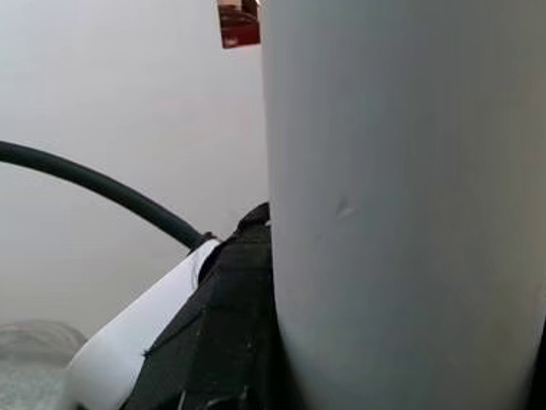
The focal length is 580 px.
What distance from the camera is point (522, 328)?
0.199 feet

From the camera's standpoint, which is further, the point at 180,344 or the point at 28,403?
the point at 28,403

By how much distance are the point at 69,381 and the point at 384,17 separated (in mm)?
104

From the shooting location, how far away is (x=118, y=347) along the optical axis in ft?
0.385

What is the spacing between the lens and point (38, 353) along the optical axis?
0.642 feet

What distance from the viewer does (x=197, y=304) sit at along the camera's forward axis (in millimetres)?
73

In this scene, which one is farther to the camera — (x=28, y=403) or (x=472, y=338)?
(x=28, y=403)

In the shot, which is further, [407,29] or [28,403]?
[28,403]

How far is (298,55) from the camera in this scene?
5.5 cm

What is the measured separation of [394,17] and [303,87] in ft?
0.035

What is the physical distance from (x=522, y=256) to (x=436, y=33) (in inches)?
0.93

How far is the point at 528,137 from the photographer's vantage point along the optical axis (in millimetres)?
53

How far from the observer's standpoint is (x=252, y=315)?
6.8cm

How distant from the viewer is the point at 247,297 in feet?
0.233

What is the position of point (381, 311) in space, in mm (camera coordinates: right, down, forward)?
(11, 11, 58)

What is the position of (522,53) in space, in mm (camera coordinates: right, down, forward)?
(24, -14, 52)

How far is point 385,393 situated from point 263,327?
1.5 centimetres

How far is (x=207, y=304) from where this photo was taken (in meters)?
0.072

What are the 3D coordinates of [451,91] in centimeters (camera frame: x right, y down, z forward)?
(1.6, -1.0, 5.1)
